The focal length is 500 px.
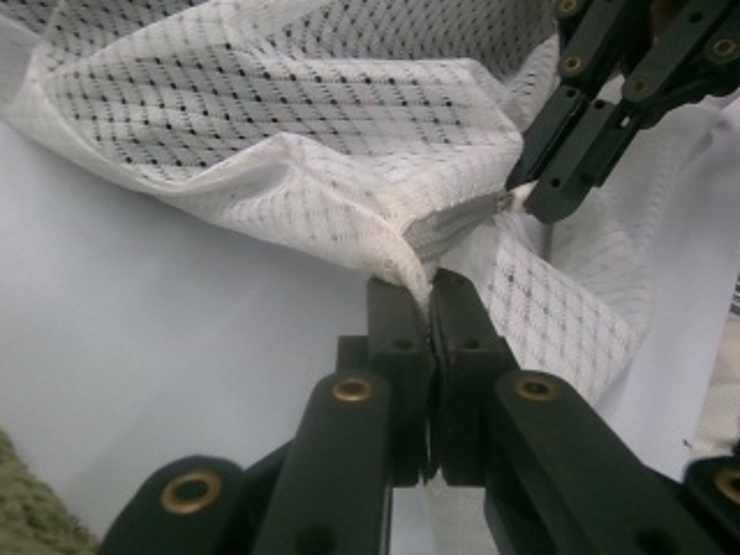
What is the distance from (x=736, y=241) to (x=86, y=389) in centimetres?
29.6

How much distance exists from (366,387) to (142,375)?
4.95 inches

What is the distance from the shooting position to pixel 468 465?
0.260 ft

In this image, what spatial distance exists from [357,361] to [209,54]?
0.416 ft

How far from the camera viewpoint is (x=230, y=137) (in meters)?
0.17

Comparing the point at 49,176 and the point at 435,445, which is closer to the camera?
the point at 435,445

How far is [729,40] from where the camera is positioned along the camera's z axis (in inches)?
6.10

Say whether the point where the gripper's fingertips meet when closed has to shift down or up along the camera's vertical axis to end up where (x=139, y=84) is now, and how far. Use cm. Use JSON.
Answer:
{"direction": "up", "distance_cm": 7.3}

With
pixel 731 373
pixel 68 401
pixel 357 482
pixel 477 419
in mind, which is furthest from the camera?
pixel 731 373

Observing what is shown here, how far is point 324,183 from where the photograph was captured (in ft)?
0.38

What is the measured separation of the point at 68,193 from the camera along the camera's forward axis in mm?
210

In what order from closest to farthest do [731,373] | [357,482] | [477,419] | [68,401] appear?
[357,482] < [477,419] < [68,401] < [731,373]

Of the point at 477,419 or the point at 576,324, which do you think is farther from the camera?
the point at 576,324

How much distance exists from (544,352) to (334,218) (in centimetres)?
8.7

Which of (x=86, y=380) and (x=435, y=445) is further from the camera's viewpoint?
(x=86, y=380)

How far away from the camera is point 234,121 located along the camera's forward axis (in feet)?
0.56

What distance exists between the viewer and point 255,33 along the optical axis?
0.17 meters

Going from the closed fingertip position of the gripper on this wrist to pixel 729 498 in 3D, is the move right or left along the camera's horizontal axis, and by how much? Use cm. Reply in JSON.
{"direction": "right", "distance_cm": 2.9}

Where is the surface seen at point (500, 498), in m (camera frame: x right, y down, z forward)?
(0.019, 0.032, 0.072)

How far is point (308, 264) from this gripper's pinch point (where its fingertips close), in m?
0.10

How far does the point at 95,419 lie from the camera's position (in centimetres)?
16.0

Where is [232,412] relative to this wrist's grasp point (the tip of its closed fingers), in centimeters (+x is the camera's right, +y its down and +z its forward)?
(-5.6, 3.9, 5.6)

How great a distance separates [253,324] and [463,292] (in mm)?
108

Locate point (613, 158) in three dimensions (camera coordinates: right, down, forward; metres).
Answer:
(0.082, -0.040, 0.168)

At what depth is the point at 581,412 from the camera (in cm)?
6.6

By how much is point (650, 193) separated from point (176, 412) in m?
0.25

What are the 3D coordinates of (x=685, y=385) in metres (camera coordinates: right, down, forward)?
(0.123, 0.042, 0.196)
